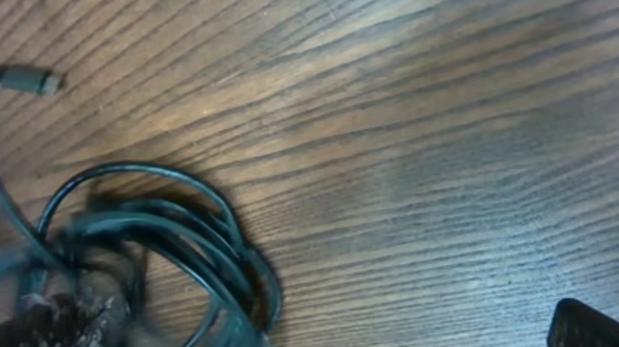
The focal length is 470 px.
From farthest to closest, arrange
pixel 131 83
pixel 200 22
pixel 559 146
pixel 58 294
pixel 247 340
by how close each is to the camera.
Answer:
1. pixel 58 294
2. pixel 247 340
3. pixel 131 83
4. pixel 200 22
5. pixel 559 146

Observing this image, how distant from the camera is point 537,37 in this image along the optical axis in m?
0.146

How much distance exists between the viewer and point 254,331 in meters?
0.226

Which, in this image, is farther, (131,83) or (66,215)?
(66,215)

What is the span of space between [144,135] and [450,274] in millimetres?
145

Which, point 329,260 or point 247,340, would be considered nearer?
point 329,260

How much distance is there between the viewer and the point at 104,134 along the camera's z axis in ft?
0.716

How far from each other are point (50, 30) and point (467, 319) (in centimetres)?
21.9

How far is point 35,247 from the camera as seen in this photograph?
25.6cm

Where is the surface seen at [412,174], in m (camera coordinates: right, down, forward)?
(0.039, 0.000, 0.176)

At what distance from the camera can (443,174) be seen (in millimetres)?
172

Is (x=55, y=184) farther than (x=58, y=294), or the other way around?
(x=58, y=294)

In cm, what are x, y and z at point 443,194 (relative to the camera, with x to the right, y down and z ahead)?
(5.1, 0.8, 17.5)

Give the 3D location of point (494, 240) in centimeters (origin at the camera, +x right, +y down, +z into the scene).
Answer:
(7.0, 2.5, 17.4)

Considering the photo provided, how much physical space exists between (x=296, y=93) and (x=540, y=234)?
10.5 centimetres

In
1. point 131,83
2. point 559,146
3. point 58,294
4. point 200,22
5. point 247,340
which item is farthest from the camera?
point 58,294

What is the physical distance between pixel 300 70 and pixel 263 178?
49 millimetres

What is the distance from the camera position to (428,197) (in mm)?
177

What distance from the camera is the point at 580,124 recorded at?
0.494 ft

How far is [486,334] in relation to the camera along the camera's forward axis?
18.9 cm

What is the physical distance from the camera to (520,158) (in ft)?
0.528

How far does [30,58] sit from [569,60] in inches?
8.91
